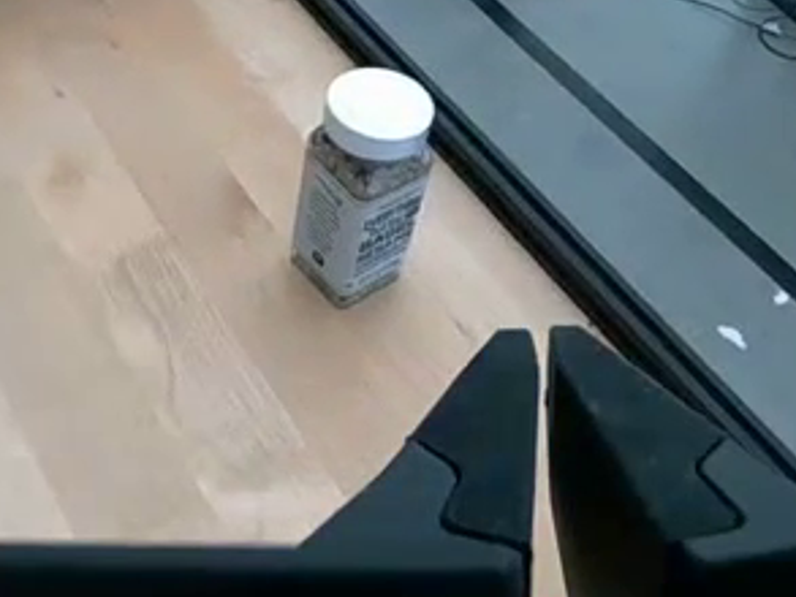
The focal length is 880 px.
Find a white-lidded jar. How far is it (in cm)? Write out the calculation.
Location: (368, 191)
Endpoints: (303, 177), (421, 196)
Size in the image = √((421 - 303)² + (196 - 177)²) = 120 px
Actual size ≈ 5.2 cm
Depth = focal length × actual size / size in the image = 880 × 5.2 / 120 = 38.1 cm
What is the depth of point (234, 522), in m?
0.338
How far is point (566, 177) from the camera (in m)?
1.814
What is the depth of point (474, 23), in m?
2.125
